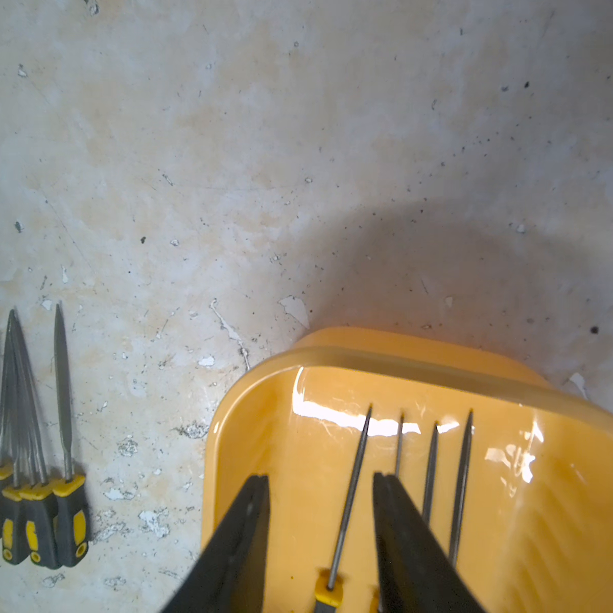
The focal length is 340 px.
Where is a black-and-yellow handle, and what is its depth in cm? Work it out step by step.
Position in the image: (69, 490)
Opposite edges: (69, 481), (74, 565)
Apparent size = √((74 - 69)² + (565 - 481)²) = 84 px
True size ≈ 6.0 cm
Depth = focal length · true size / apparent size = 340 · 6.0 / 84 = 24.3 cm
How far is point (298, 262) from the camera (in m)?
0.181
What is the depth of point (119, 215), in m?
0.195
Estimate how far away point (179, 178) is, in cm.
18.4
